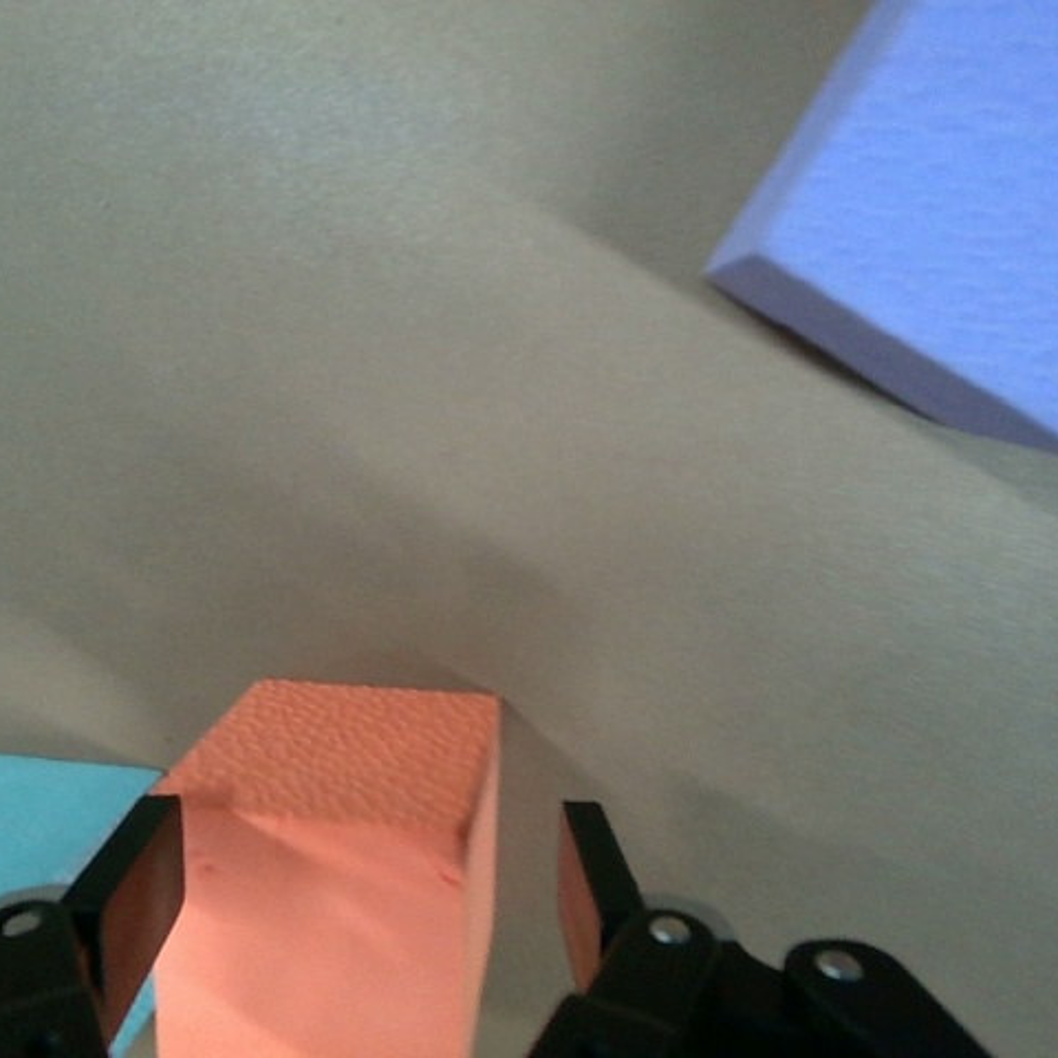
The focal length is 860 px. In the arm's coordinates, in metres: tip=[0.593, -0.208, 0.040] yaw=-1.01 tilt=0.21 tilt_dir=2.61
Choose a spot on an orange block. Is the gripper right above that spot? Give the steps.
Orange block: at (331, 937)
Spot straight below the gripper: (370, 861)
Error right in the picture ≈ -0.004 m
Error up in the picture ≈ -0.007 m
Picture right, in the arm's axes = (cos(yaw), sin(yaw)) = (cos(-1.01), sin(-1.01)) = (0.532, -0.847)
Picture up, in the arm's axes = (-sin(yaw), cos(yaw)) = (0.847, 0.532)
Move = error right * picture right + error up * picture up = -0.004 * (0.532, -0.847) + (-0.007) * (0.847, 0.532) = (-0.008, 0.000) m
New position = tip + move = (0.593, -0.208) + (-0.008, 0.000) = (0.585, -0.208) m
Distance to move = sqrt((-0.008)^2 + 0.000^2) = 0.008 m
Lined up (within 0.02 m)? 0.008 < 0.02, so yes
